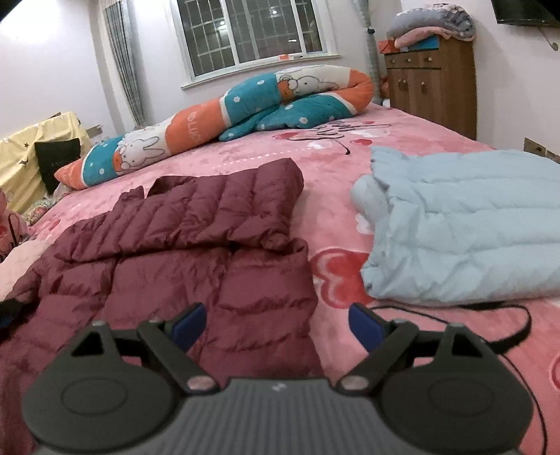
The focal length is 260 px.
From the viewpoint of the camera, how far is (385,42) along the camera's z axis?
1.375 metres

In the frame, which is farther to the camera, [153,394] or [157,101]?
[157,101]

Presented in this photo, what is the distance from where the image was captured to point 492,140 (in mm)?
1028

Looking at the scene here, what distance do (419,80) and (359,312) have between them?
178.4 cm

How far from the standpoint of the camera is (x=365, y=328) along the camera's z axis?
10.5 cm

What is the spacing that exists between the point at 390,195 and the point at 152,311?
8.72 inches

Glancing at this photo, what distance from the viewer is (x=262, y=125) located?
79.2 centimetres

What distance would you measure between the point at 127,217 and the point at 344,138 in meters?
0.481

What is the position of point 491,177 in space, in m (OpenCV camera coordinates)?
(0.197, -0.063, 0.178)

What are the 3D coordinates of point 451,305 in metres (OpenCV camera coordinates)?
(0.127, 0.045, 0.161)

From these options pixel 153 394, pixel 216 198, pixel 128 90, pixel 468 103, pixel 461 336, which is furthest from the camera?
pixel 128 90

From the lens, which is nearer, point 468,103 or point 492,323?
point 492,323

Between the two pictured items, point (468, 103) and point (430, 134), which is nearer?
point (430, 134)

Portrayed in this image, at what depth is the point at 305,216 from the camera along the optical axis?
32.8cm

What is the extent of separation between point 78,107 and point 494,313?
95.87 inches

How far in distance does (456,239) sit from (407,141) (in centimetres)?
40.2

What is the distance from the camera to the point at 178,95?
76.39 inches

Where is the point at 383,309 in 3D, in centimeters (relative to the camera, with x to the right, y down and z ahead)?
(8.0, 5.1, 18.8)

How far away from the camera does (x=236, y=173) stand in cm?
37.0

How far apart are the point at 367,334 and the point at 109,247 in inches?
12.67

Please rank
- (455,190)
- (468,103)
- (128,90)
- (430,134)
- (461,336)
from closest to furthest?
(461,336) < (455,190) < (430,134) < (468,103) < (128,90)

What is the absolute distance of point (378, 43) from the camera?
1575 mm

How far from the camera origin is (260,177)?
341 millimetres
